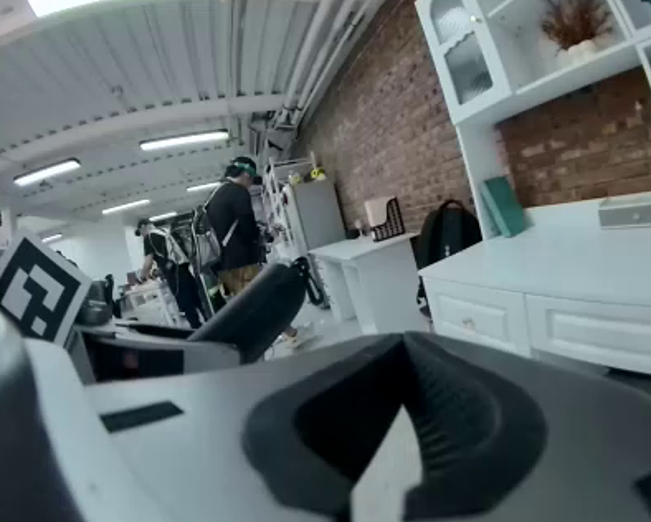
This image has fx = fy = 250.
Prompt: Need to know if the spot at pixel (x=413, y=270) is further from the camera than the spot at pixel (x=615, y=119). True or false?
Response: true

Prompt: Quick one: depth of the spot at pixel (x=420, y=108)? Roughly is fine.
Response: About 130 centimetres from the camera.

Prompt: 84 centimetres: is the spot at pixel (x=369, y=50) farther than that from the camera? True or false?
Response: true

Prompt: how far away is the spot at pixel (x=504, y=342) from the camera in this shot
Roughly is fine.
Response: It's roughly 54 centimetres from the lens.

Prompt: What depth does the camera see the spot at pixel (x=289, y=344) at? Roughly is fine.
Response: 241 centimetres or so.

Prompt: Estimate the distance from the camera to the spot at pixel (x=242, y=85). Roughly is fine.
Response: 270 centimetres from the camera.

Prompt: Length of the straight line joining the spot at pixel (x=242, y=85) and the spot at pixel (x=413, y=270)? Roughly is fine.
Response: Around 296 centimetres, point to point.

